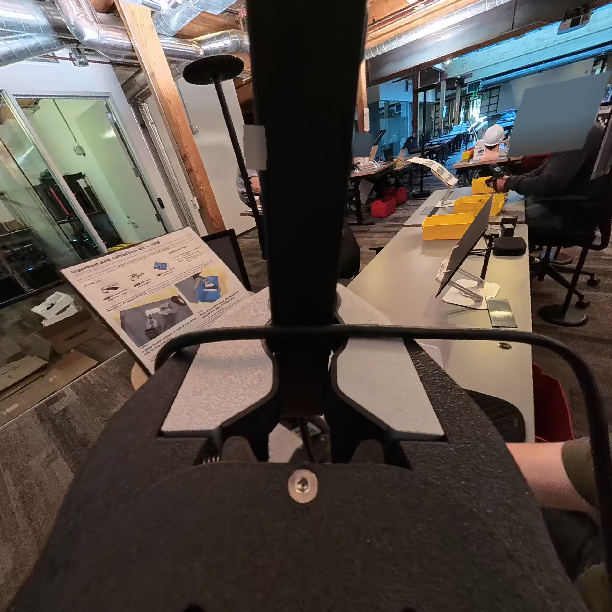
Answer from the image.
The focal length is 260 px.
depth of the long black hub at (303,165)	6 cm
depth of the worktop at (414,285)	125 cm
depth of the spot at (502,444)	6 cm
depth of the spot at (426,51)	481 cm
